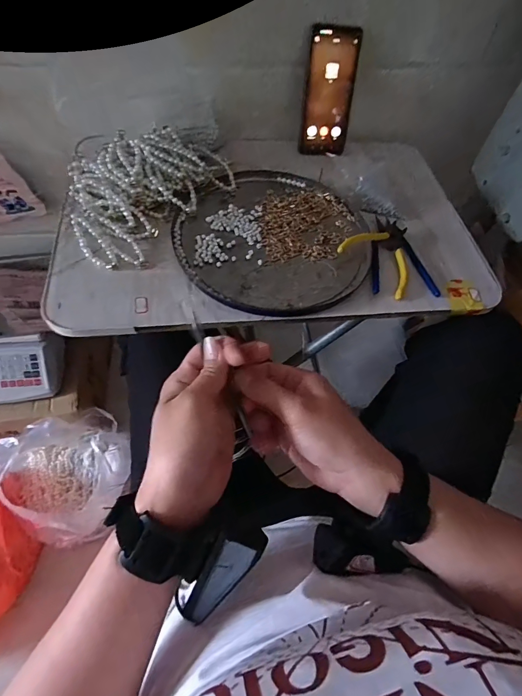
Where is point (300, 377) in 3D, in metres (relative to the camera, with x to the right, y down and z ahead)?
(0.032, 0.024, 0.304)

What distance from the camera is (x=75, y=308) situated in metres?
0.427

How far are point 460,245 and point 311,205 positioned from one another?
229 mm

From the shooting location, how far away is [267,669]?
0.161m

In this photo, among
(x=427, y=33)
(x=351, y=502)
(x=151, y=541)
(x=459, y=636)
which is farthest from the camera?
(x=427, y=33)

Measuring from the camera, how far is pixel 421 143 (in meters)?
0.759

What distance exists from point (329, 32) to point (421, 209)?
0.289m

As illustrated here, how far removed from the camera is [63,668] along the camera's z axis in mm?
219

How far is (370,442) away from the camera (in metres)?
0.268

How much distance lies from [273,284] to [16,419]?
0.610 meters

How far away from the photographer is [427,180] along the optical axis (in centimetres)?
62.5

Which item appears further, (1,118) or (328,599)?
(1,118)

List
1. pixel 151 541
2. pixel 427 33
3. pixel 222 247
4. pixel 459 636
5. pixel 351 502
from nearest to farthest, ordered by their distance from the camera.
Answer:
1. pixel 459 636
2. pixel 151 541
3. pixel 351 502
4. pixel 222 247
5. pixel 427 33

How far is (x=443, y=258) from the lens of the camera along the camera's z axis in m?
0.530

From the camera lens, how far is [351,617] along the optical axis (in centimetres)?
22.4

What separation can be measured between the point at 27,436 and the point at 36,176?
1.473 ft

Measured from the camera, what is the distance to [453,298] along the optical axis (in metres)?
0.494

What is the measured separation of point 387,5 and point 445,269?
1.698ft

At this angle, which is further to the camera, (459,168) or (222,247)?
(459,168)

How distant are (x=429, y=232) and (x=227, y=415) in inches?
16.74

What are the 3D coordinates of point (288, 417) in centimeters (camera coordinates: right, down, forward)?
(1.9, 5.0, 26.7)

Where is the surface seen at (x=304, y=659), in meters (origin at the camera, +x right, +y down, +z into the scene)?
(0.019, 0.133, 0.160)
